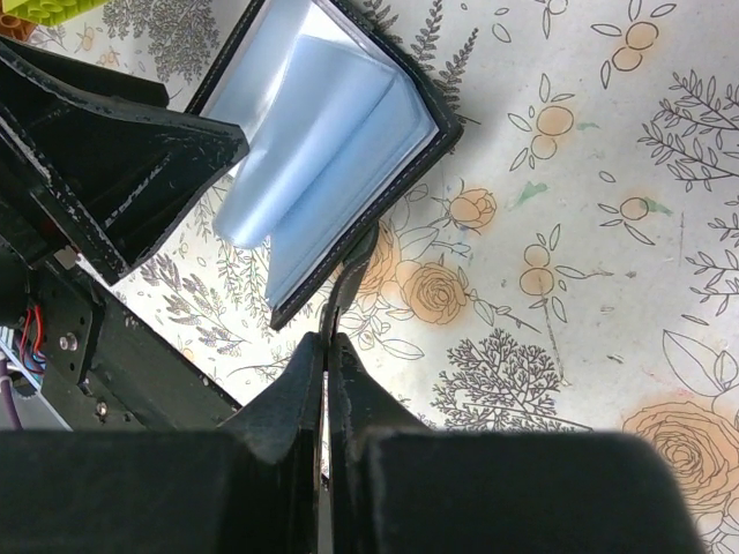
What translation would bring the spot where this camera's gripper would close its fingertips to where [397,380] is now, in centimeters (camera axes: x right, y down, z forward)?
(2.6, 2.8, 8.5)

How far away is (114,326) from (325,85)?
239 millimetres

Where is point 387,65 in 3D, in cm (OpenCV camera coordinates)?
(0.7, -8.2, 19.5)

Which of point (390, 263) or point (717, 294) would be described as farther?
point (390, 263)

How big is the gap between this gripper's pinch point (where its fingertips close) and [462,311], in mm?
85

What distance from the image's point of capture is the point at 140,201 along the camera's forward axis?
184mm

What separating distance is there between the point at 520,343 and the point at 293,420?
0.473 ft

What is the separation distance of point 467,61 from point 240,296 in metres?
0.16

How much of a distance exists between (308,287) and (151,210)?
0.07m

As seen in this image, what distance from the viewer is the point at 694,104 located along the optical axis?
173 millimetres

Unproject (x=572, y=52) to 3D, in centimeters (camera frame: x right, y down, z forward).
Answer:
(7.3, -8.2, 18.8)

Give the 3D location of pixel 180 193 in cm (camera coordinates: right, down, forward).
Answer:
(-7.7, -3.4, 19.8)

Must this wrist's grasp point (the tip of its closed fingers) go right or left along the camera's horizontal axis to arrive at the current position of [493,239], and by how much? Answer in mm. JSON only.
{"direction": "right", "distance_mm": 63}

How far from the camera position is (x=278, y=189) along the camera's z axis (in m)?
0.20

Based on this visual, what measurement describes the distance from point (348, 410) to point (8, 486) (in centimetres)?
6.1

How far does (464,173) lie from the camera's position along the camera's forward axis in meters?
0.21

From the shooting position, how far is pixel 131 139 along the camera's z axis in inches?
6.78

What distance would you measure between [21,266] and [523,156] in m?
0.36

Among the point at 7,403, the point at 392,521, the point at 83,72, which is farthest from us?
the point at 7,403

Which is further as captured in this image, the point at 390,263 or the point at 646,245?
the point at 390,263

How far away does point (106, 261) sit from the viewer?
17.3 centimetres

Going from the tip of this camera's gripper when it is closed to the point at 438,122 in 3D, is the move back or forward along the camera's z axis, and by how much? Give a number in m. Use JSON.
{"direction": "forward", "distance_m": 0.020}

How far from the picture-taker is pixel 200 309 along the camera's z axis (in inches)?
11.51

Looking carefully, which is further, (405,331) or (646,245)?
(405,331)

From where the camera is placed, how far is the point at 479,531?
0.03m

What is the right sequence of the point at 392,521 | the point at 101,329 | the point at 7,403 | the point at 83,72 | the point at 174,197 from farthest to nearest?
1. the point at 7,403
2. the point at 101,329
3. the point at 83,72
4. the point at 174,197
5. the point at 392,521

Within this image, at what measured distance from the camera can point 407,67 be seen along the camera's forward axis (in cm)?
19.9
